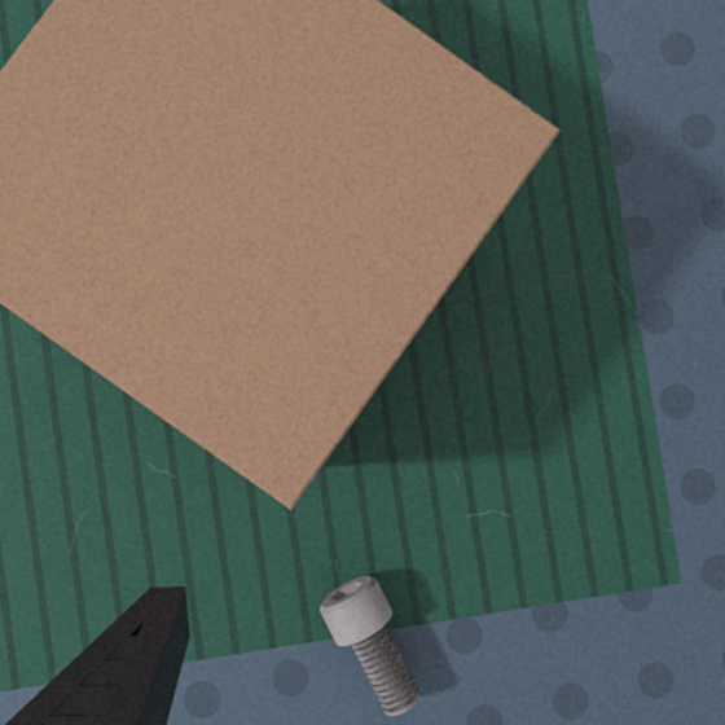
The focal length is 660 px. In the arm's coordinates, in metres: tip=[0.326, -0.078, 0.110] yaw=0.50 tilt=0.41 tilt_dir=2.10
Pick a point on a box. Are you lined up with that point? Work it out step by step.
Box: at (246, 206)
Where the gripper would land: (399, 458)
Gap right in the picture ≈ -0.050 m
Gap up in the picture ≈ 0.078 m
Picture right, in the arm's axes = (cos(yaw), sin(yaw)) = (cos(0.50), sin(0.50)) = (0.878, 0.479)
Picture up, in the arm's axes = (-sin(yaw), cos(yaw)) = (-0.479, 0.878)
Move = gap right × picture right + gap up × picture up = -0.050 × (0.878, 0.479) + 0.078 × (-0.479, 0.878) = (-0.081, 0.045) m
Goal = tip + move = (0.326, -0.078) + (-0.081, 0.045) = (0.245, -0.033) m
Distance to move = √((-0.081)² + 0.045²) = 0.093 m
Lined up (within 0.02 m)? 0.093 ≥ 0.02, so no
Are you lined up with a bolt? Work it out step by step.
Bolt: at (370, 641)
Where the gripper would land: (399, 458)
Gap right in the picture ≈ -0.011 m
Gap up in the picture ≈ -0.067 m
Picture right, in the arm's axes = (cos(yaw), sin(yaw)) = (cos(0.50), sin(0.50)) = (0.878, 0.479)
Picture up, in the arm's axes = (-sin(yaw), cos(yaw)) = (-0.479, 0.878)
Move = gap right × picture right + gap up × picture up = -0.011 × (0.878, 0.479) + (-0.067) × (-0.479, 0.878) = (0.022, -0.064) m
Goal = tip + move = (0.326, -0.078) + (0.022, -0.064) = (0.348, -0.142) m
Distance to move = √(0.022² + (-0.064)²) = 0.068 m
Lined up (within 0.02 m)? 0.068 ≥ 0.02, so no
